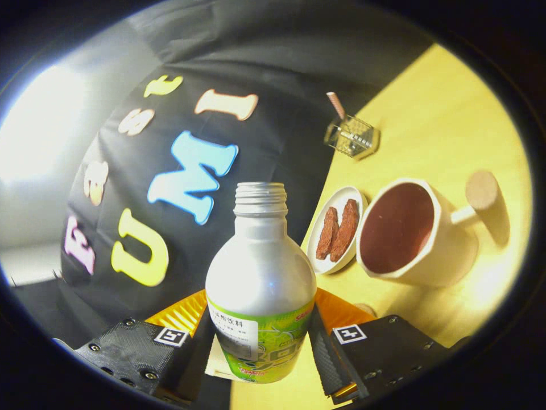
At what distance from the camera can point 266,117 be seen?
67.1 cm

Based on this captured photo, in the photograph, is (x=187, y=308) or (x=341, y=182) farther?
(x=341, y=182)

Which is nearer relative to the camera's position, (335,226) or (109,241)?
(335,226)

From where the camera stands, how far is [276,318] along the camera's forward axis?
7.6 cm

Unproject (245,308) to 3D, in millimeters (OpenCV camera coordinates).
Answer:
(-13, 57, 76)

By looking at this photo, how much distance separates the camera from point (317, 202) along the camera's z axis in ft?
2.10

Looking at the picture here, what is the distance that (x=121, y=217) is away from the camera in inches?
23.07

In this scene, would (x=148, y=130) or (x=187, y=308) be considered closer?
(x=187, y=308)

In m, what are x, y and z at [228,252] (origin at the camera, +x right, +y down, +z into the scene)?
(-0.023, 0.029, 0.094)

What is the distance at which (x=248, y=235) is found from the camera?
0.307 ft

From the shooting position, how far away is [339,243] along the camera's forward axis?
309 mm

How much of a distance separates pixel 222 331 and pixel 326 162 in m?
0.68

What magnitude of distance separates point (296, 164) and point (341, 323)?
0.62m

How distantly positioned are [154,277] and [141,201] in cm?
34.7

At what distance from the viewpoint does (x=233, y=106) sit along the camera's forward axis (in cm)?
67.2

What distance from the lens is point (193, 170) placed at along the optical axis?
626 mm

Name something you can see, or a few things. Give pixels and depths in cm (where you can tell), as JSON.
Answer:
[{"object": "cup", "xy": [412, 230]}, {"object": "clear glass", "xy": [351, 136]}, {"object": "bottle", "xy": [260, 284], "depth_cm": 8.0}, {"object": "small dish", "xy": [319, 239], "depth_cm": 39.0}, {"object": "yellow wooden table", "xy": [438, 131]}]
